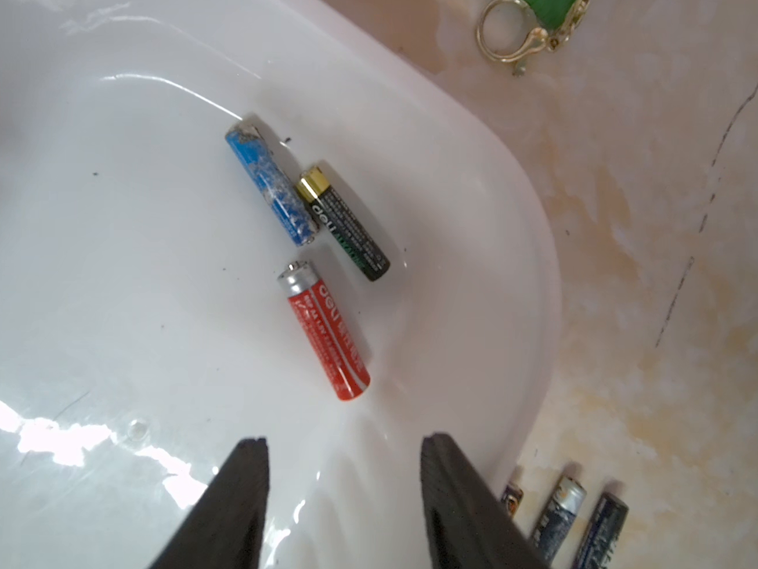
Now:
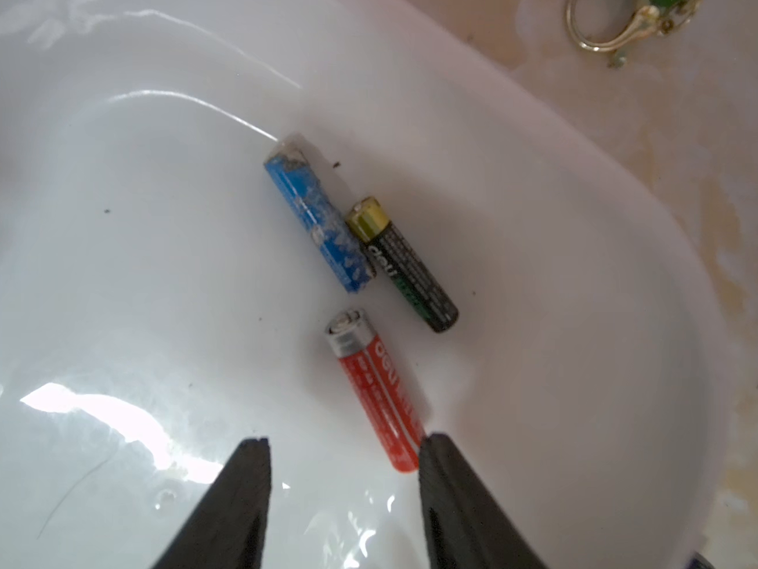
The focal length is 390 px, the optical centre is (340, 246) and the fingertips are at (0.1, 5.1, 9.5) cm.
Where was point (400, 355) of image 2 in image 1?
[341, 299]
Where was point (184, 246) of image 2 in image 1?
[158, 203]
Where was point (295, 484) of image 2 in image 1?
[254, 417]
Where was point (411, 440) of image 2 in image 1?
[352, 372]
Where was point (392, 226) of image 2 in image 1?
[331, 189]
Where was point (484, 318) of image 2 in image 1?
[412, 270]
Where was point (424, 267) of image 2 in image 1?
[359, 224]
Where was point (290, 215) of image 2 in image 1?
[246, 178]
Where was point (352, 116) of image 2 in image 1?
[301, 103]
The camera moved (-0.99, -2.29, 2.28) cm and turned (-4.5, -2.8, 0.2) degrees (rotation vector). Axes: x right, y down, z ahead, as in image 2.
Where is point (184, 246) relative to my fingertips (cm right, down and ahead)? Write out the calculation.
Same point in image 1: (158, 203)
Lens distortion: small
Without the rotation = (158, 203) rotated by (4.5, 2.8, -0.2) degrees = (179, 174)
Disparity in y = 174 - 246 = -72 px
Pixels from centre = 174 - 246 = -72 px
Depth = (focal length * move down - pixels from centre * move ahead) / disparity = (390 * (-2.29) - (-72) * 2.28) / (-72) = (-893.1 - (-164.16)) / (-72) = -728.94 / (-72) = 10.1 cm
Right of the camera = (x - centre x) * depth / focal length = (184 - 340) * 10.1 / 390 = -4.0 cm
Down from the camera = (y - centre y) * depth / focal length = (246 - 246) * 10.1 / 390 = 0.0 cm
From the fingertips = (right, down, depth) - fingertips = (-4.0, 0.0, 10.1) - (0.1, 5.1, 9.5) = (-4.1, -5.1, 0.6) cm
Between the fingers? no
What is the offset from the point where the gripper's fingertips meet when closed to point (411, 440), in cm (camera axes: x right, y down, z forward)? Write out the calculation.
Same point in image 1: (352, 372)
Lens distortion: small
Without the rotation = (352, 372) rotated by (4.5, 2.8, -0.2) degrees = (371, 339)
Disparity in y = 339 - 440 = -101 px
Pixels from centre = 339 - 246 = 93 px
Depth = (focal length * move down - pixels from centre * move ahead) / disparity = (390 * (-2.29) - 93 * 2.28) / (-101) = (-893.1 - 212.04) / (-101) = -1105.14 / (-101) = 10.9 cm
Right of the camera ≈ 2.0 cm
Down from the camera ≈ 5.1 cm
From the fingertips = (right, down, depth) - fingertips = (2.0, 5.1, 10.9) - (0.1, 5.1, 9.5) = (1.9, 0.0, 1.4) cm
Between the fingers? maybe
